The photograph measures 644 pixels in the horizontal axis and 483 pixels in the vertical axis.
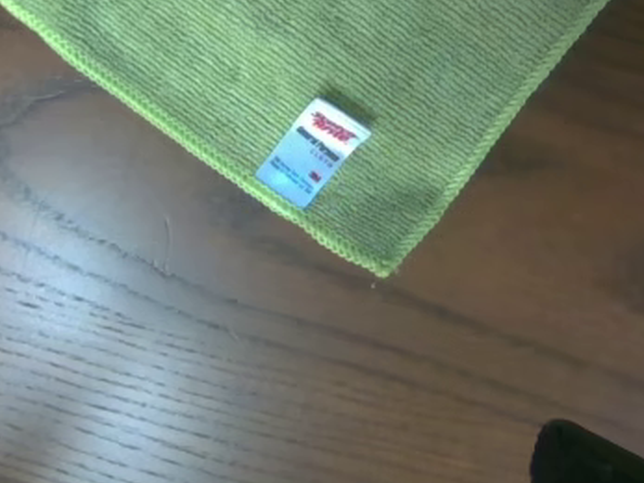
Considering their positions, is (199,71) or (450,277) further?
(450,277)

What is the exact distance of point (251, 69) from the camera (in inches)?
7.95

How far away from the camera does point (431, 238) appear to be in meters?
0.22

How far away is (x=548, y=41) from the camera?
0.673 feet

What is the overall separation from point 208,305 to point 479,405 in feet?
0.36

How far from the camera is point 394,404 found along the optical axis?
0.24m

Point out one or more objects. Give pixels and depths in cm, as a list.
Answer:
- small white label [310,153]: 20.8 cm

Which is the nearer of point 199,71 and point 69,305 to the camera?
point 199,71

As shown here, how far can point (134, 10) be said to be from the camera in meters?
0.20

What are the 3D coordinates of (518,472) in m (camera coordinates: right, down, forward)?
(0.075, 0.089, 0.244)

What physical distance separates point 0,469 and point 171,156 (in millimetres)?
154

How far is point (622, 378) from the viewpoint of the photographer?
23.6 cm

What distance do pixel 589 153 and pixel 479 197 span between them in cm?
3.8

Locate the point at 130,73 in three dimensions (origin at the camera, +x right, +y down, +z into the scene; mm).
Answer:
(-65, -58, 199)

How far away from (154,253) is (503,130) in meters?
0.13

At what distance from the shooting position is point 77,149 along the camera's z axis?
208 mm

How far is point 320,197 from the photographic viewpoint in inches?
8.28
